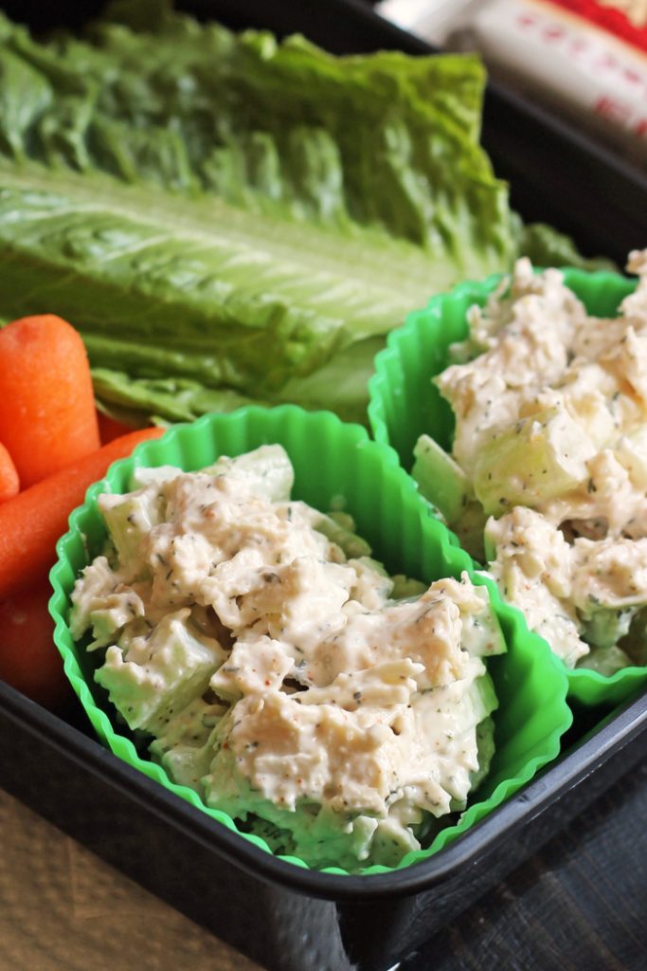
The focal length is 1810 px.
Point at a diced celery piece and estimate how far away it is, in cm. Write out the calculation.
Pixel: (161, 674)
Endpoints: (116, 706), (210, 638)
Size in pixels = √((210 − 116)² + (706 − 638)²) = 116 px
True size ≈ 1.4 cm
Distance from the camera = focal length × true size ÷ size in pixels = 1810 × 1.4 ÷ 116 = 21.8 cm
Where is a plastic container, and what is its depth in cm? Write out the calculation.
Pixel: (392, 541)
Endpoints: (113, 468), (570, 717)
Size in pixels = √((570 − 113)² + (717 − 468)²) = 520 px
True size ≈ 7.0 cm
Distance from the camera = focal length × true size ÷ size in pixels = 1810 × 7.0 ÷ 520 = 24.4 cm
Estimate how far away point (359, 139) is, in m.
0.306
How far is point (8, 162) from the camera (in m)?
0.296
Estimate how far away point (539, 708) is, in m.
0.224
